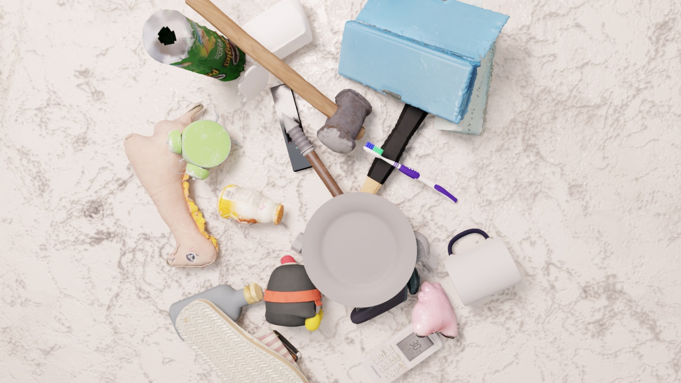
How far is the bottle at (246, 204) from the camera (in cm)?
83.1
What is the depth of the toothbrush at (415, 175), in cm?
78.5
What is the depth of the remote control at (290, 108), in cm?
83.6
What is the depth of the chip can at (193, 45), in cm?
73.9
